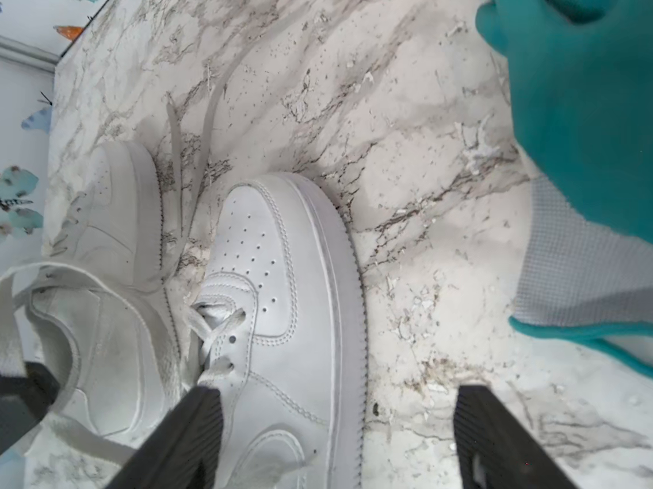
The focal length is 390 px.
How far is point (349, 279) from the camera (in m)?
0.232
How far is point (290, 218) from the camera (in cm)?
23.0
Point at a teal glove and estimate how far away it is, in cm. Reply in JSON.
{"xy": [622, 129], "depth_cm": 14.6}
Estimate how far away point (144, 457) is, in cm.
7.0
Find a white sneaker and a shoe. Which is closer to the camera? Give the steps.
White sneaker: at (277, 320), depth ≈ 21.2 cm
Shoe: at (96, 301), depth ≈ 33.1 cm
Compare the depths: 21.2 < 33.1
Closer: white sneaker
